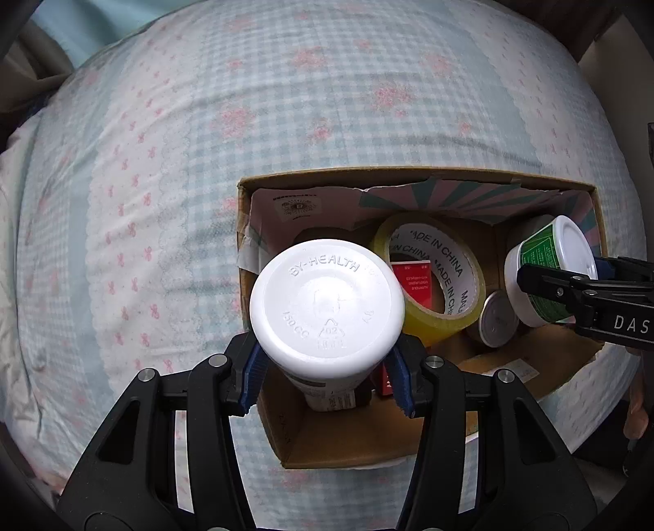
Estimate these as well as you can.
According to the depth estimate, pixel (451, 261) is 185 mm from the camera.
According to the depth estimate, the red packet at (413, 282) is 177 mm from the camera.
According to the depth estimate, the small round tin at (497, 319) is 179 mm from the camera.
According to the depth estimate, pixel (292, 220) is 181 mm from the camera.
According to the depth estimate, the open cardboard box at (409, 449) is 112 mm from the camera.
